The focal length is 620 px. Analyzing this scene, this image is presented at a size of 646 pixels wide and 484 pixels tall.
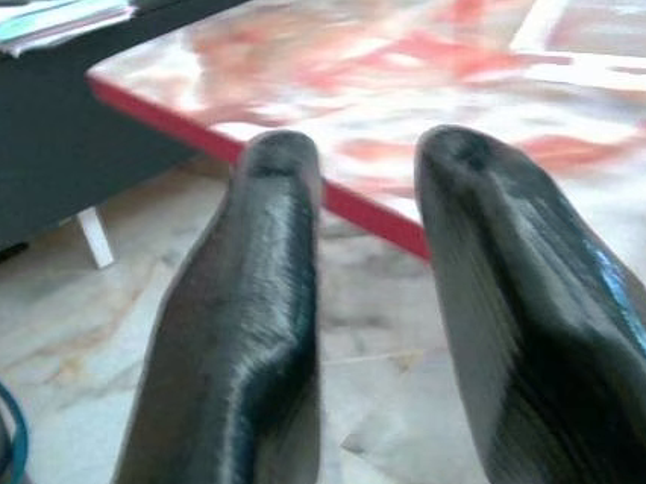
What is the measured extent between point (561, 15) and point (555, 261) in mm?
403

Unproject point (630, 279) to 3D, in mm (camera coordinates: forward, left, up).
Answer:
(66, -32, -4)

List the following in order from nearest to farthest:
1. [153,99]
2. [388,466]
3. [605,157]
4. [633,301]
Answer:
1. [633,301]
2. [605,157]
3. [153,99]
4. [388,466]

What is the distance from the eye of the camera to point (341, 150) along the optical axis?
0.973 ft

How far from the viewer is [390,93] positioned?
0.34 metres

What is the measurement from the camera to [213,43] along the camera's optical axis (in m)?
0.45

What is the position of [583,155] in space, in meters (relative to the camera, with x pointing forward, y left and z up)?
(0.270, -0.114, 0.038)

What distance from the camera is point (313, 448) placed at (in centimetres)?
7.5

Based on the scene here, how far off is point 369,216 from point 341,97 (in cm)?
11.3

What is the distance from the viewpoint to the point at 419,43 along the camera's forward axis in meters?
0.40

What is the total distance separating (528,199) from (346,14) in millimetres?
437

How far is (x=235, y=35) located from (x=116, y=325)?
91.1 centimetres

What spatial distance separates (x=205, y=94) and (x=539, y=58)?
201 millimetres

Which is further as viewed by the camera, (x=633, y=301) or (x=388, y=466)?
(x=388, y=466)

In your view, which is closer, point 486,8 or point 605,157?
point 605,157

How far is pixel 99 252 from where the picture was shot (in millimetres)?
1354

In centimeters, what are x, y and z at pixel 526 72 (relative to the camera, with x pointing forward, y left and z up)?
(34.4, -11.5, 9.6)

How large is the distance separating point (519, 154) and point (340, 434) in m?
0.96

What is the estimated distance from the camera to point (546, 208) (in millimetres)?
69

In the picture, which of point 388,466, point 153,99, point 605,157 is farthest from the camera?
point 388,466

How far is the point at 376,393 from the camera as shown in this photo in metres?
1.04

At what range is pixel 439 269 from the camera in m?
0.09
